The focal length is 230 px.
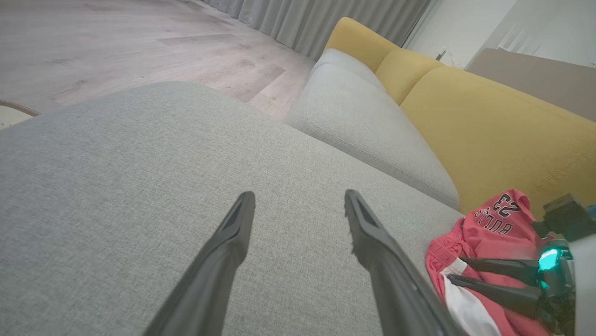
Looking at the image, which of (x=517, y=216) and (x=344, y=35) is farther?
(x=344, y=35)

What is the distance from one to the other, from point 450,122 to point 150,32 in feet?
5.98

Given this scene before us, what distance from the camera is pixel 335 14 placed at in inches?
119.62

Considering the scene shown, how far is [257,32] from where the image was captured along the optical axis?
3.11 m

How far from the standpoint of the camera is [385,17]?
117.18 inches

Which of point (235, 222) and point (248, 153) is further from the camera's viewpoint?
point (248, 153)

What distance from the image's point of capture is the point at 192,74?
1.24m

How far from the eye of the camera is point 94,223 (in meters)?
0.15

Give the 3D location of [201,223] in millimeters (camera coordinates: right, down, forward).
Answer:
(-80, 37, 187)

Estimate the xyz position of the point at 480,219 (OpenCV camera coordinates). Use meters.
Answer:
(0.286, 0.065, 0.350)

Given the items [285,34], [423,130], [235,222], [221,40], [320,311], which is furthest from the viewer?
[285,34]

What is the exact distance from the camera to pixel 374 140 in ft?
2.06

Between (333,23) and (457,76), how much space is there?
2610 mm

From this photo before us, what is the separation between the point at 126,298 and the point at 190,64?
1.51m

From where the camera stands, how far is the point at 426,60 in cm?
151.2

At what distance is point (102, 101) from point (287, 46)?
3.49 metres

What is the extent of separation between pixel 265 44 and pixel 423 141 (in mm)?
2507

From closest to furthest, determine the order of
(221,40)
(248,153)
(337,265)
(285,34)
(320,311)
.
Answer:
(320,311)
(337,265)
(248,153)
(221,40)
(285,34)

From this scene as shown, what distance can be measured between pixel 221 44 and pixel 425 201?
2.11 meters

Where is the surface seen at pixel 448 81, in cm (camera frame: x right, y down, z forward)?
(74.7, -48.0, 111.1)

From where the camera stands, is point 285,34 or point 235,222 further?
point 285,34

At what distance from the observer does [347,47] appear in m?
2.47

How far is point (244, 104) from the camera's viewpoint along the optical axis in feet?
1.38
